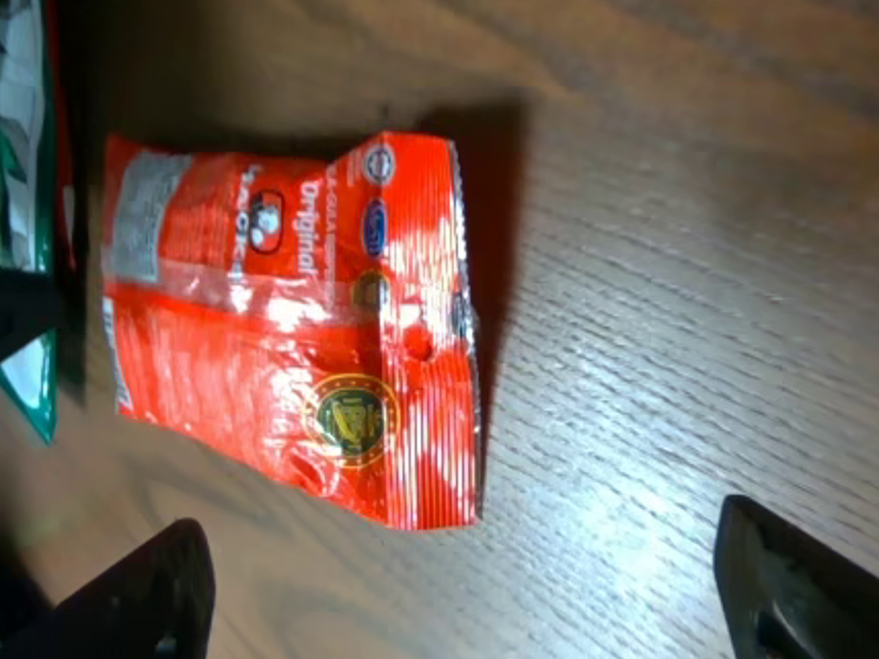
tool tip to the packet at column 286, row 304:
10.7 cm
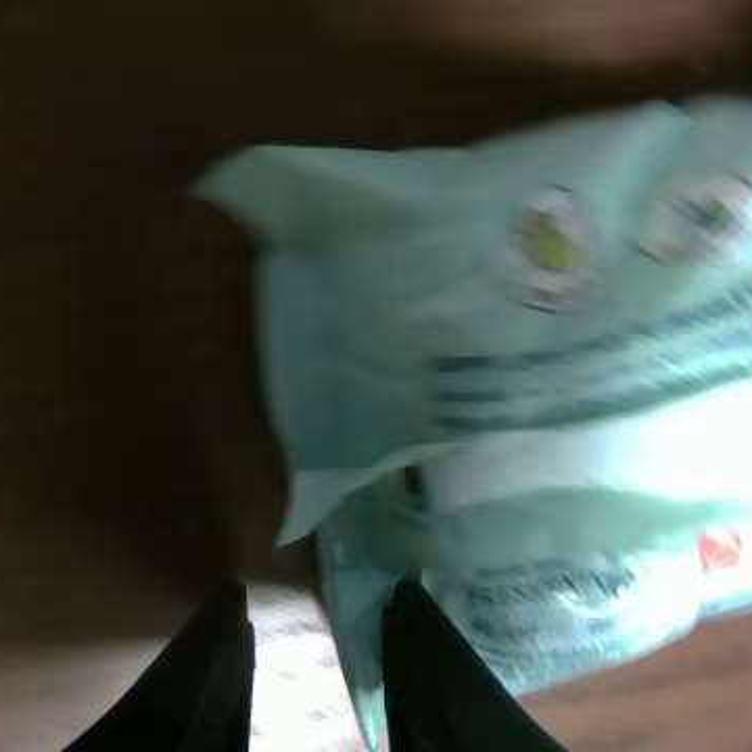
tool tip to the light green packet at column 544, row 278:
5.6 cm
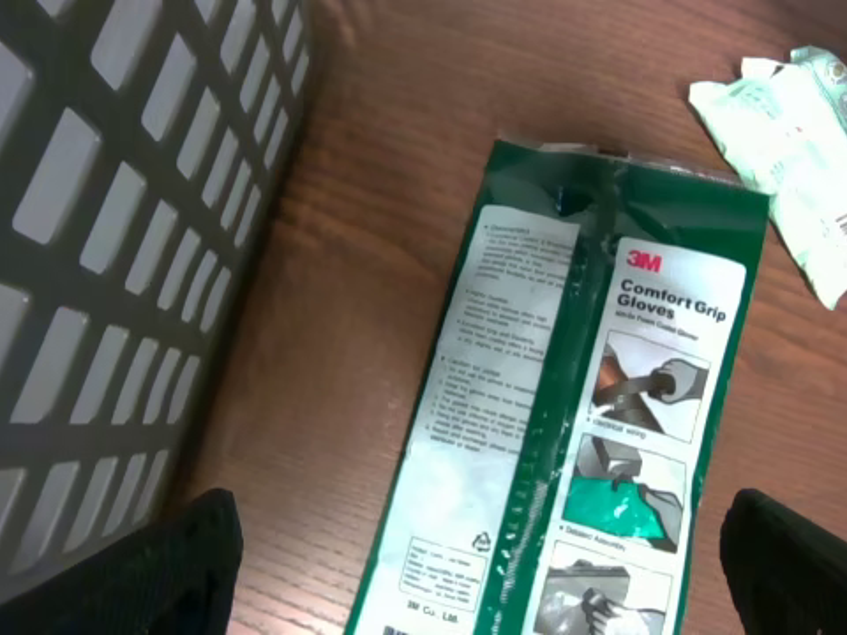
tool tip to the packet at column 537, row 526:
16.2 cm
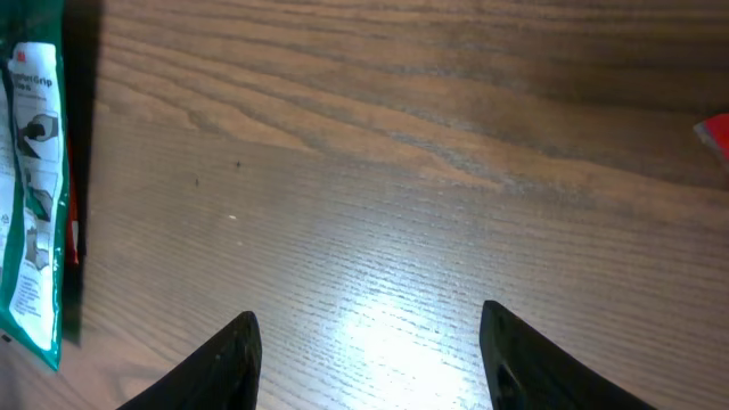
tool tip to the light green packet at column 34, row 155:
32.6 cm
